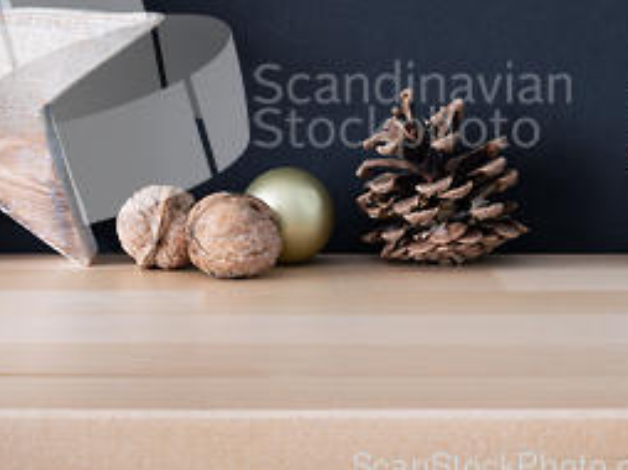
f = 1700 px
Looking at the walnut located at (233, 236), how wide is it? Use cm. 4.0 centimeters
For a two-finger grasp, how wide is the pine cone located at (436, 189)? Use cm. 7.1 centimeters
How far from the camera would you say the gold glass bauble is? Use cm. 72.7 centimeters
